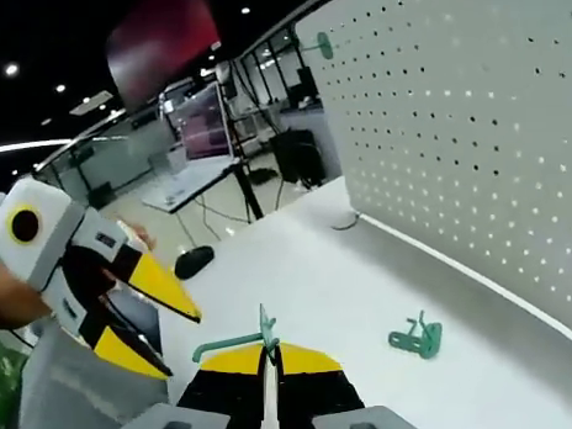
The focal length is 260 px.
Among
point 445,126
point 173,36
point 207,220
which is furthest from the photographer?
point 207,220

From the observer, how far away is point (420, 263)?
1.106ft

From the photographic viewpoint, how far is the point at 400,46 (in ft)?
0.73

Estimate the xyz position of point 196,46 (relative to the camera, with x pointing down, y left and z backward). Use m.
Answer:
(-0.409, 0.208, -0.505)

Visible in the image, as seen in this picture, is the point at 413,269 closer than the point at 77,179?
Yes

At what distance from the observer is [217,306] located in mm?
399

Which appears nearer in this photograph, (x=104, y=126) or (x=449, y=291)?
(x=449, y=291)

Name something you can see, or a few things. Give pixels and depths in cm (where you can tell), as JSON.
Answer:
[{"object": "upright pegboard", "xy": [513, 141]}, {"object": "green hook", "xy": [232, 344]}, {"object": "white tabletop", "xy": [364, 290], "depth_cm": 33.5}]

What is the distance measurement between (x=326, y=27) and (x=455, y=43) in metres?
0.20

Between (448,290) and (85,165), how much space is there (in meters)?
6.18

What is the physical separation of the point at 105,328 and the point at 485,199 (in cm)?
34.8

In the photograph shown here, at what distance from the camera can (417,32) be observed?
0.627 ft

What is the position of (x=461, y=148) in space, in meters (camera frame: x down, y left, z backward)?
(-0.071, -0.188, -0.225)

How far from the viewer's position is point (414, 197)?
331 mm

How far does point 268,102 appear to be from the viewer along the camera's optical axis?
525.2cm

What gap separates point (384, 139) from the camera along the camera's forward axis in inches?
13.13

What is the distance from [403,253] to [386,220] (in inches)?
2.86

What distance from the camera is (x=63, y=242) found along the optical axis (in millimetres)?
138
